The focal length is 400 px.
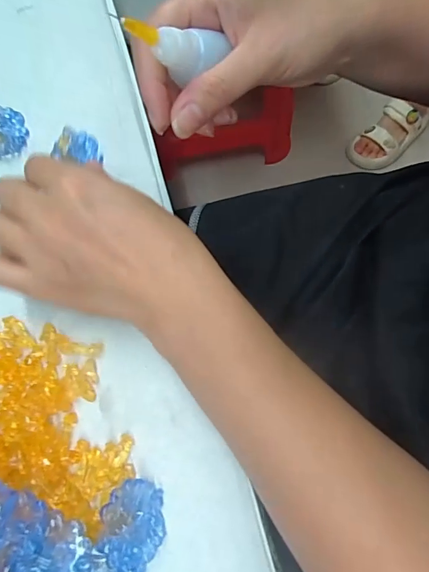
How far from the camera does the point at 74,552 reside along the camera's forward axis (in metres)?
0.189

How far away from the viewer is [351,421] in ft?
0.622

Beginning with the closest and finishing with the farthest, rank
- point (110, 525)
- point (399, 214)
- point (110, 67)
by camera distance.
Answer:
point (110, 525)
point (110, 67)
point (399, 214)

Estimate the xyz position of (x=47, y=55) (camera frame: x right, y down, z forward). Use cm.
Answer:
(-12.1, -16.7, 27.6)

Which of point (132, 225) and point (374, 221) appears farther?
point (374, 221)

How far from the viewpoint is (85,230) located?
7.16 inches

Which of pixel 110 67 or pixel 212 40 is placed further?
pixel 110 67

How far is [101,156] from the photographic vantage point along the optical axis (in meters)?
0.254

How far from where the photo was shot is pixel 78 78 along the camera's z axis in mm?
269

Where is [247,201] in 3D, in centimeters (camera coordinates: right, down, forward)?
(3.2, -8.4, 39.3)

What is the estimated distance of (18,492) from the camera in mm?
196

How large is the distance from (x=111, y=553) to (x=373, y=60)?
0.929 ft

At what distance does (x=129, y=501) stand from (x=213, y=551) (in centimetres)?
4.8

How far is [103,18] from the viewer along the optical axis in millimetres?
277

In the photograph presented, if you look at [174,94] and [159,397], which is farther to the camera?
[159,397]

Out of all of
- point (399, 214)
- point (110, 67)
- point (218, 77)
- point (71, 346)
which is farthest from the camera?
point (399, 214)

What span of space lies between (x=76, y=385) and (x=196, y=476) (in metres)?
0.078

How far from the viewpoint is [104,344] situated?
0.228 meters

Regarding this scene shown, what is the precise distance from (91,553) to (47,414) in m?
0.066

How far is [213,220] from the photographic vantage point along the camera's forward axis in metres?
0.372

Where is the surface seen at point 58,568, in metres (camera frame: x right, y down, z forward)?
(-0.070, 0.126, 0.188)

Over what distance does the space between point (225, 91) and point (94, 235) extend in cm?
8.8

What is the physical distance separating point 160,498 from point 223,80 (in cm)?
20.2
